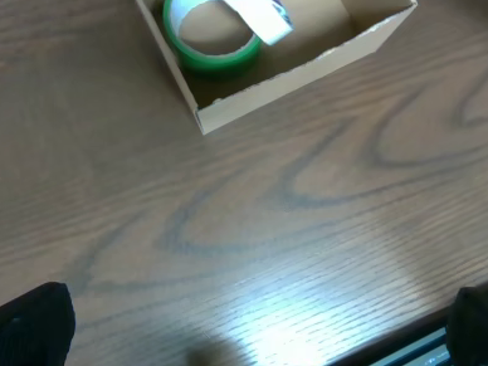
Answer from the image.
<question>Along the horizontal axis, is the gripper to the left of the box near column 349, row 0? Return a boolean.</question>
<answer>true</answer>
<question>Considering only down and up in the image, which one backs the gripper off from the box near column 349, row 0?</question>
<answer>down</answer>
